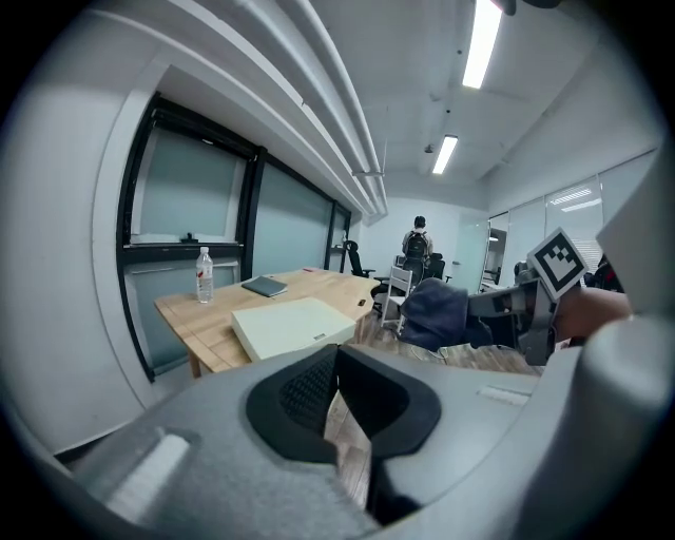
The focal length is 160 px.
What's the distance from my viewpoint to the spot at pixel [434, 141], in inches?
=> 94.5
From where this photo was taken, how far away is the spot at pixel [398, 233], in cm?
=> 399.5
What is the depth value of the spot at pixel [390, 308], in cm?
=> 233.0
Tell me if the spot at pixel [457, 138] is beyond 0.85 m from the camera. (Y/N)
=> Y
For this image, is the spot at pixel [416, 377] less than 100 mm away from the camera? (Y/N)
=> Y
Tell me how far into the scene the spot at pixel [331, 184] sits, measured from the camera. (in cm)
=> 197.9
